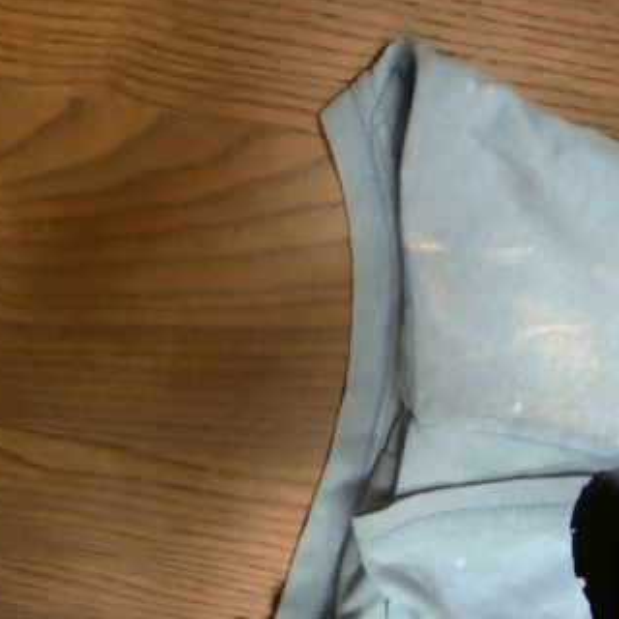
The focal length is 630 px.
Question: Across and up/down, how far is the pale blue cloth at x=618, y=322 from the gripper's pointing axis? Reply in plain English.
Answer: It's 11.5 centimetres to the right and 3.8 centimetres down.

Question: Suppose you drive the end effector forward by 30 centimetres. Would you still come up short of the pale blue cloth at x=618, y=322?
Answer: No.

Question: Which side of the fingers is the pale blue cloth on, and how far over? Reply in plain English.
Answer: 11.5 centimetres to the right, roughly.

